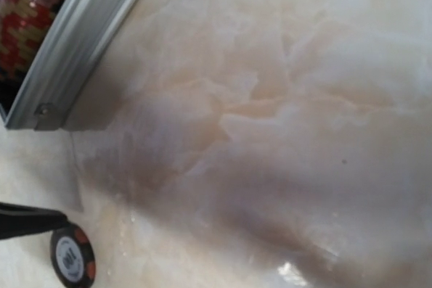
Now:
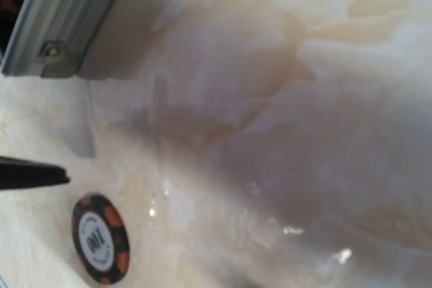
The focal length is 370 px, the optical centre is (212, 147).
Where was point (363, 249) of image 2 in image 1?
[265, 253]
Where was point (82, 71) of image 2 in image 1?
[66, 125]
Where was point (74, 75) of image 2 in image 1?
[59, 128]
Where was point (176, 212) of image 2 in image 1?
[140, 233]
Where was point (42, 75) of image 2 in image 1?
[36, 128]
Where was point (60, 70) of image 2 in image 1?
[49, 124]
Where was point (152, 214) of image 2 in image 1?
[123, 235]
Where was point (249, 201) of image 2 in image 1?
[190, 223]
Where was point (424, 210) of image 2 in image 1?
[300, 225]
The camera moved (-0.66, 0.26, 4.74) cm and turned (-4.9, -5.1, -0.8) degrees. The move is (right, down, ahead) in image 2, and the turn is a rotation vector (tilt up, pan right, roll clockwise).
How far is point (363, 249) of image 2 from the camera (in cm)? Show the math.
Same point in image 1: (265, 253)
Lens distortion: too large to triangulate
Depth ≈ 8.6 cm
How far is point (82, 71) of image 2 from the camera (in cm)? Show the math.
Same point in image 1: (66, 125)
Lens distortion: too large to triangulate
Depth ≈ 15.3 cm
